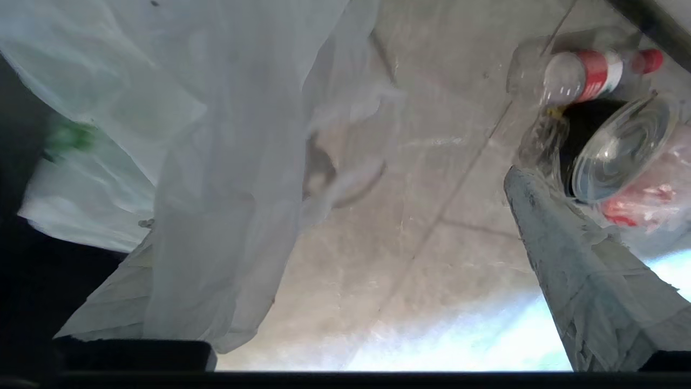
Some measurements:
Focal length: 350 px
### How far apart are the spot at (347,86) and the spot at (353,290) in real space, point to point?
I get 37.5 cm.

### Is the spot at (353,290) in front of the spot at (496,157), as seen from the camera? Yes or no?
no

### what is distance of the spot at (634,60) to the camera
About 47.2 cm.

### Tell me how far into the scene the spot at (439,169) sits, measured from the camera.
It's roughly 51.6 cm from the lens.

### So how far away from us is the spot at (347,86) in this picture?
Maybe 38.5 cm.

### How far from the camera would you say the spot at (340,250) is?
Its depth is about 55.9 cm.

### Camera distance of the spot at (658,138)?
About 51.5 cm from the camera.

